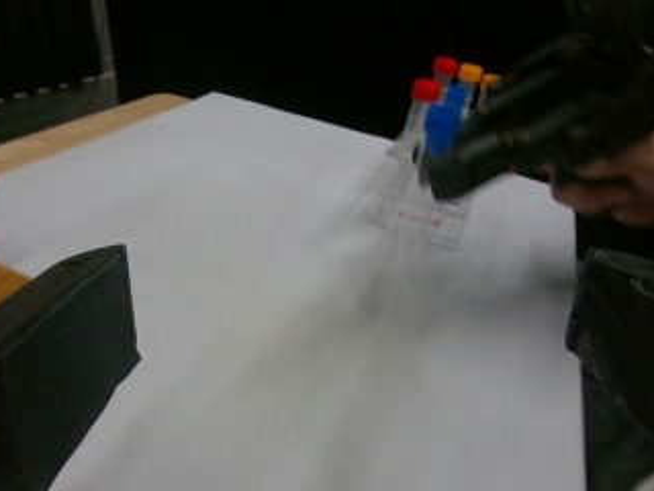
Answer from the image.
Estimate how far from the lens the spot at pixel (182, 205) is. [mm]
396
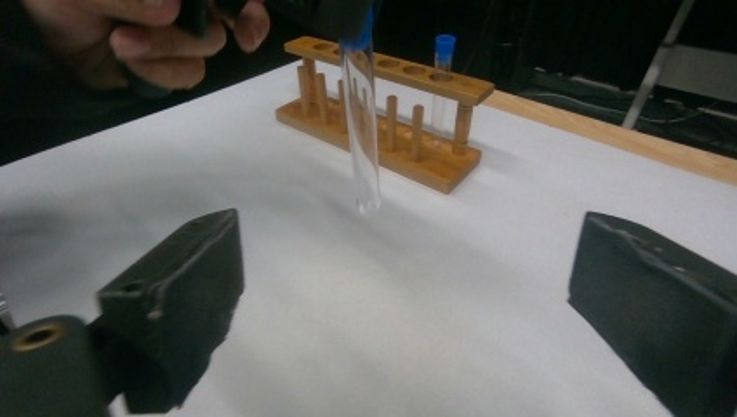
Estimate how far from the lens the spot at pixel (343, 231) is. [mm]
319
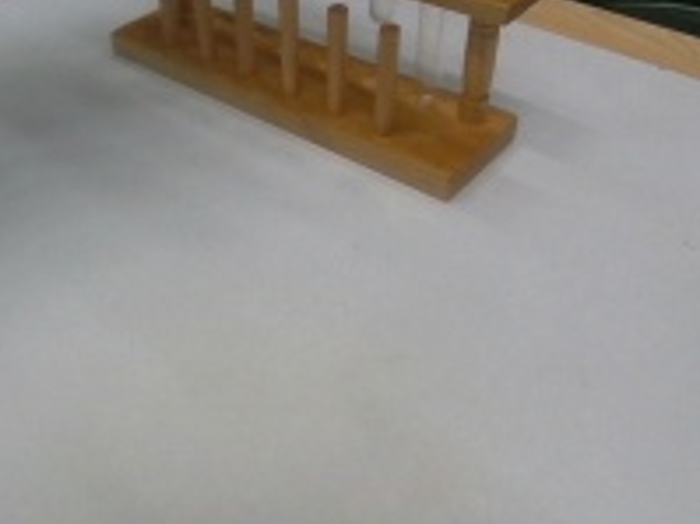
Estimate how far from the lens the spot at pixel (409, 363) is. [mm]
294
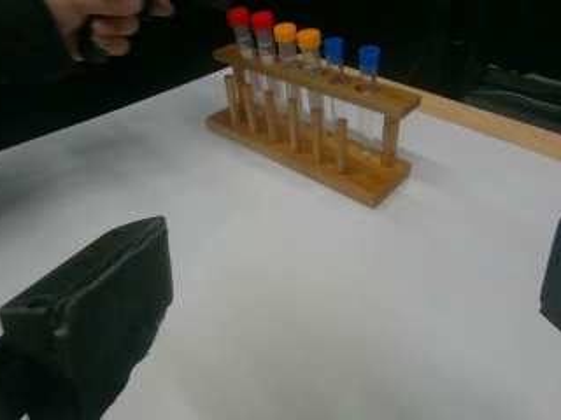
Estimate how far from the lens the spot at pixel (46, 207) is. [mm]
384
